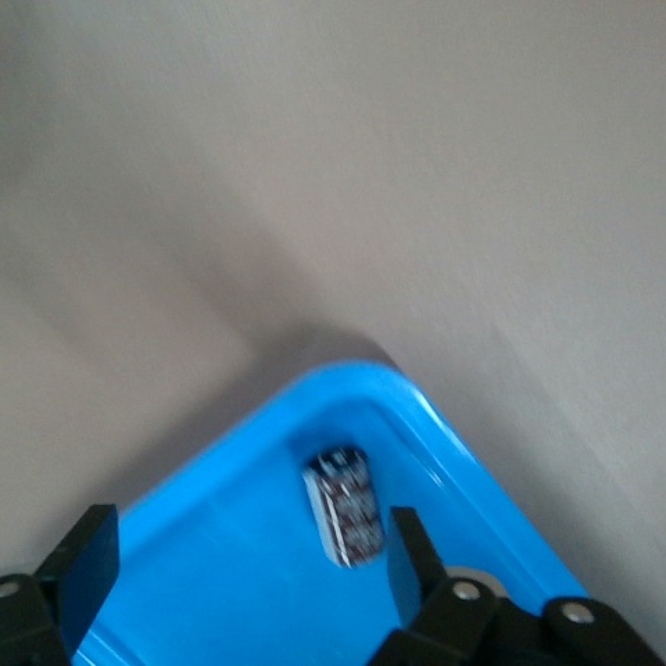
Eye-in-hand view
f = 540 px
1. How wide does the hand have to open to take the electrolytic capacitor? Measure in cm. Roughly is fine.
about 3 centimetres
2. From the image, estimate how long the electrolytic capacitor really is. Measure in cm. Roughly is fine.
about 5 centimetres
